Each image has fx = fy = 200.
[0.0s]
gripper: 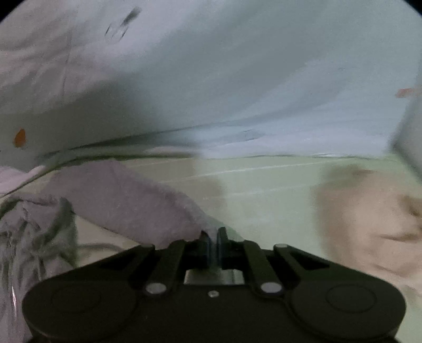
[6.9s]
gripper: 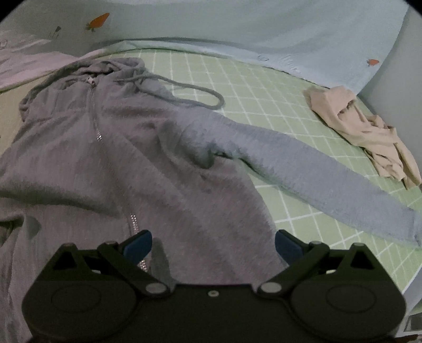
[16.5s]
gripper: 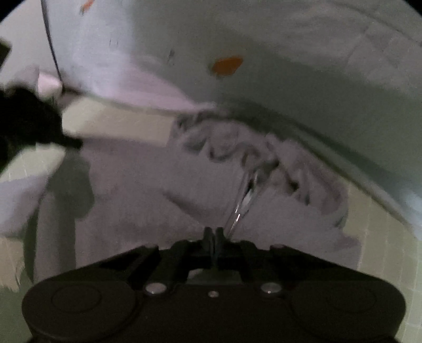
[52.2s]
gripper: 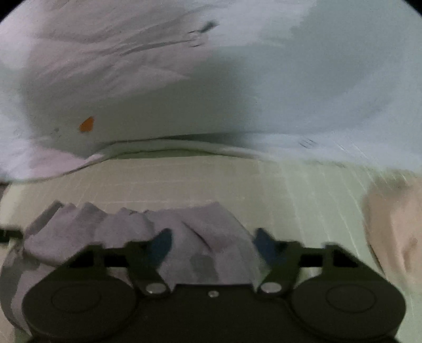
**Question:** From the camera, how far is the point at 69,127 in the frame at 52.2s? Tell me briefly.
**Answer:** Its depth is about 0.318m.

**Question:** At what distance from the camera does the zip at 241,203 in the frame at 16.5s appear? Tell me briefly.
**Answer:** 0.177m.

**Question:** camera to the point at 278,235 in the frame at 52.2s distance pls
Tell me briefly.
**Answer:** It's roughly 0.220m from the lens.

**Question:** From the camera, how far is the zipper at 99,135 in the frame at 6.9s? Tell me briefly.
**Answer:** Looks like 0.171m.

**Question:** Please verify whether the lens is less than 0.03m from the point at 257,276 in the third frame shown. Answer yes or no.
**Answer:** no

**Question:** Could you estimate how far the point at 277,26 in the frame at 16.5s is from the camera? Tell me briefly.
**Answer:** Maybe 0.149m.

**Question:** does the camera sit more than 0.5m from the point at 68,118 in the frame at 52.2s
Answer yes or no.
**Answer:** no

